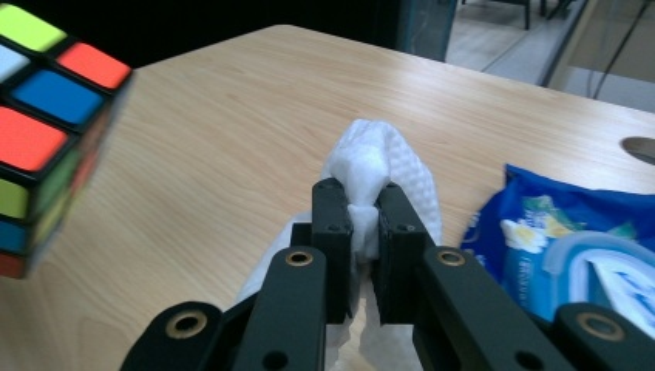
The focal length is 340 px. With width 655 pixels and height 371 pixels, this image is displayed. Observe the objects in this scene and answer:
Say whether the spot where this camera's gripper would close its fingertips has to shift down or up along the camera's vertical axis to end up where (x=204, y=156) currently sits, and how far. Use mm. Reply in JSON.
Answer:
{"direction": "up", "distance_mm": 32}

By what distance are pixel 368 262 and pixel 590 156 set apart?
0.304 meters

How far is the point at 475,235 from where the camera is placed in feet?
0.668

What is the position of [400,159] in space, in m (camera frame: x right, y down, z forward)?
(0.024, -0.008, 0.110)

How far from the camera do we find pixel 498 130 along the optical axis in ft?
1.063

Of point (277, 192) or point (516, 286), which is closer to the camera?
point (516, 286)

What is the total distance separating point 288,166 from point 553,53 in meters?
1.511

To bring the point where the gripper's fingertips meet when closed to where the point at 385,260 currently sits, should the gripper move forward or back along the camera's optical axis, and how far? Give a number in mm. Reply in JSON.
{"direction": "back", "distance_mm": 36}

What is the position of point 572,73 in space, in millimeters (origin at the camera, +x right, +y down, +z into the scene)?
(958, -436, 1297)

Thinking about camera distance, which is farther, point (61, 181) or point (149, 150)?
point (149, 150)

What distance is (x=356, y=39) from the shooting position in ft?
4.415

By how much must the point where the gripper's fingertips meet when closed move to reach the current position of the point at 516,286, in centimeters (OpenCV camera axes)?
(8.2, 4.2, 4.7)

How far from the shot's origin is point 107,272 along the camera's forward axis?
0.675 ft

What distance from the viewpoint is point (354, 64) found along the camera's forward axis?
45.6cm

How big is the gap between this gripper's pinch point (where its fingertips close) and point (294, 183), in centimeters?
15.9

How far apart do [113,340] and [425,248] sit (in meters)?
0.179

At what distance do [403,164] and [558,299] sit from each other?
0.338 ft

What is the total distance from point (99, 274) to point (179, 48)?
41.30 inches

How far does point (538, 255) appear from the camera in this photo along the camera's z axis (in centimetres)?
16.3

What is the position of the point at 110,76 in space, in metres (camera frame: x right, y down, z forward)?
(-0.067, -0.034, 0.103)

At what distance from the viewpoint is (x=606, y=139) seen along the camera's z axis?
0.310m

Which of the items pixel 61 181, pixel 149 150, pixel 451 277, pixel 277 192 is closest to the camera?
pixel 451 277

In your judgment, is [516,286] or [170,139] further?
[170,139]

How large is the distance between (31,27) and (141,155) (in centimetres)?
22.1

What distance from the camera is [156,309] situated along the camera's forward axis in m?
0.187

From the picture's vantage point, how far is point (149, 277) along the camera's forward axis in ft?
0.667

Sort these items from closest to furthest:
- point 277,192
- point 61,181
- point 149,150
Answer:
1. point 61,181
2. point 277,192
3. point 149,150
